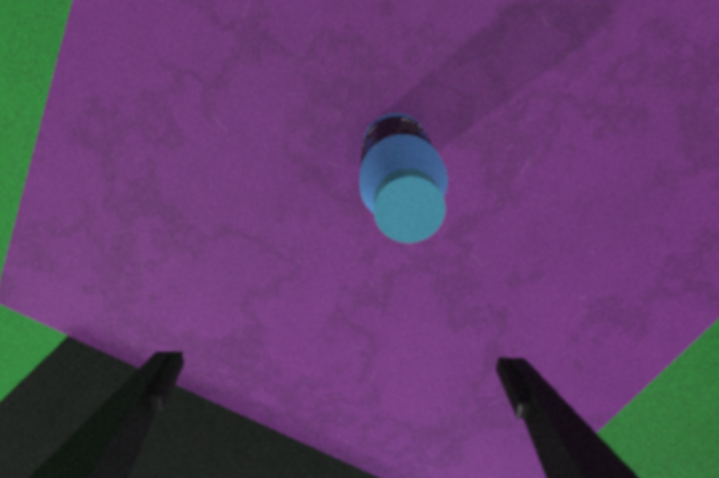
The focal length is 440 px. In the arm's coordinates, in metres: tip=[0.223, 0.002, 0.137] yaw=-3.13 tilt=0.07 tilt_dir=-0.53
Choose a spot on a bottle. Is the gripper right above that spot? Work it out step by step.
Bottle: at (406, 188)
Spot straight below the gripper: (360, 145)
Error right in the image ≈ 0.021 m
Error up in the image ≈ 0.011 m (as if seen from straight overhead; perspective puts the point's pixel below the landing spot)
Image right, in the arm's axes = (cos(yaw), sin(yaw)) = (cos(-3.13), sin(-3.13)) = (-1.000, -0.012)
Image up, in the arm's axes = (-sin(yaw), cos(yaw)) = (0.012, -1.000)
Move = error right × image right + error up × image up = 0.021 × (-1.000, -0.012) + 0.011 × (0.012, -1.000) = (-0.021, -0.011) m
Goal = tip + move = (0.223, 0.002) + (-0.021, -0.011) = (0.202, -0.009) m
Distance to move = √((-0.021)² + (-0.011)²) = 0.024 m
Lined up (within 0.02 m)? 0.024 ≥ 0.02, so no
